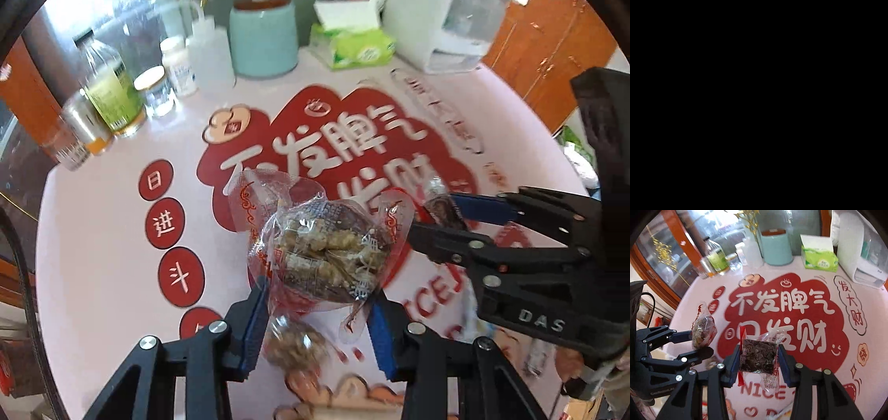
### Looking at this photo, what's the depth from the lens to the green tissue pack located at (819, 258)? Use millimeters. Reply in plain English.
About 234 millimeters.

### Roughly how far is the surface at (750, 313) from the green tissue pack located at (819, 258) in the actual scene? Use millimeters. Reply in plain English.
Looks like 288 millimeters.

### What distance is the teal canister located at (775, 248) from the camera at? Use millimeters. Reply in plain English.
I'd estimate 264 millimeters.

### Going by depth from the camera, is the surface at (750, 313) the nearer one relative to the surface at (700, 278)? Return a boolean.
True

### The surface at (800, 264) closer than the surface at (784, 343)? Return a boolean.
False

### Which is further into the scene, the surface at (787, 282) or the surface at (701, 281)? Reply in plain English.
That's the surface at (701, 281).

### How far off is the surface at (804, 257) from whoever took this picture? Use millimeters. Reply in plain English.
It's roughly 262 millimeters from the lens.

